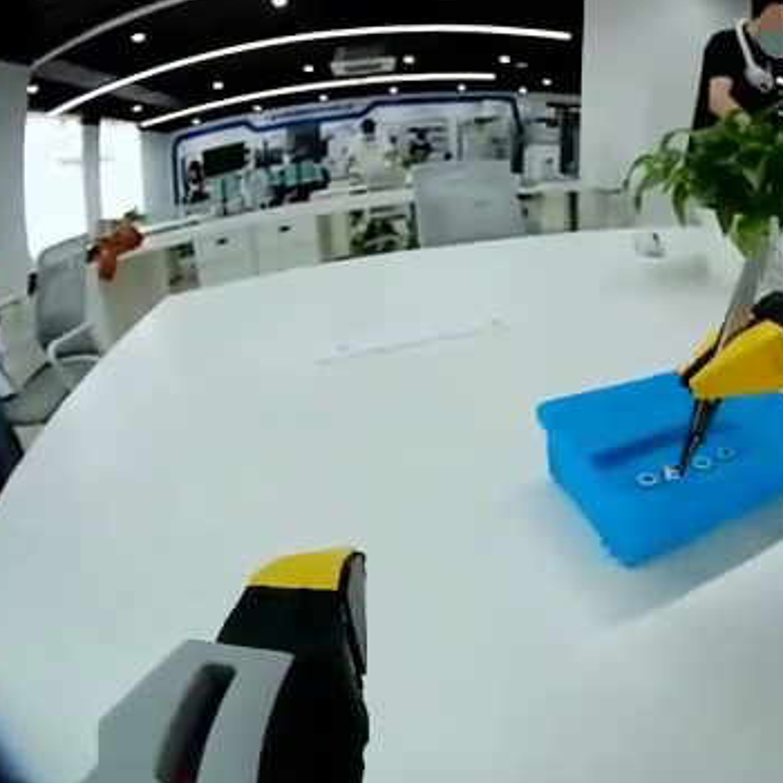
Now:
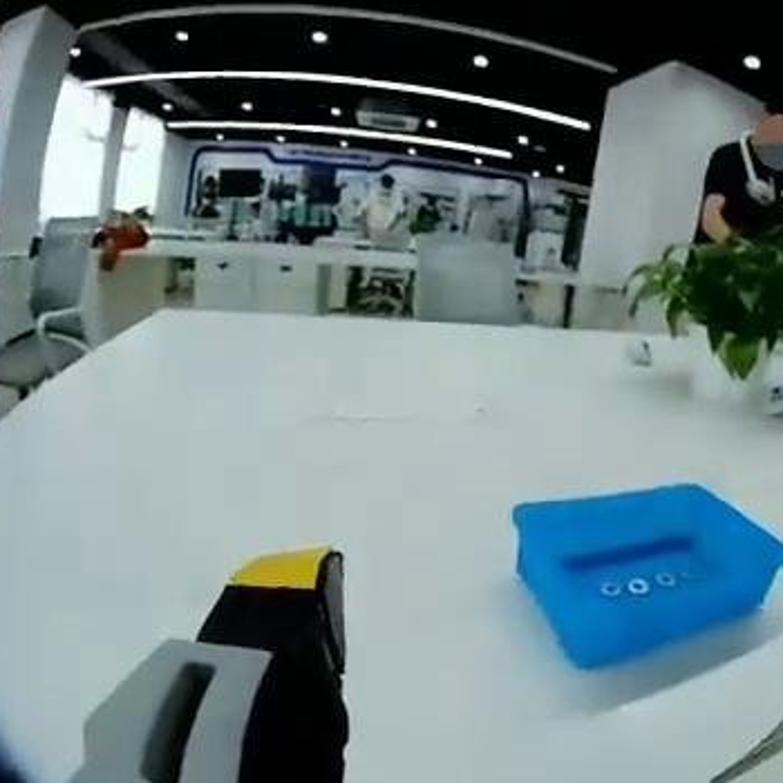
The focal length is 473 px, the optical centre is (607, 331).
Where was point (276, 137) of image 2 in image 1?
[252, 107]
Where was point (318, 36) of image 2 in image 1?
[279, 1]
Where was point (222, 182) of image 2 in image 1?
[207, 163]
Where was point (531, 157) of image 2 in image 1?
[515, 75]
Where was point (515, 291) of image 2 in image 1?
[518, 206]
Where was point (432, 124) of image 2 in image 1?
[410, 59]
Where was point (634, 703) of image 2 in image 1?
[683, 596]
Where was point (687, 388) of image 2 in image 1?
[702, 272]
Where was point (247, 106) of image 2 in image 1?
[218, 85]
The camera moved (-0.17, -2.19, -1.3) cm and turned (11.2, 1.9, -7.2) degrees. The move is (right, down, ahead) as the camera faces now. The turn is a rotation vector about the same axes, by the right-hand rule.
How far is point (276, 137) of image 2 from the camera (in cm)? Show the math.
Same point in image 1: (252, 107)
Lens distortion: too large to triangulate
Depth by eye ≈ 408.8 cm
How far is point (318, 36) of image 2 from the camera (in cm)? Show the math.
Same point in image 1: (279, 1)
Lens distortion: too large to triangulate
Depth by eye ≈ 297.2 cm
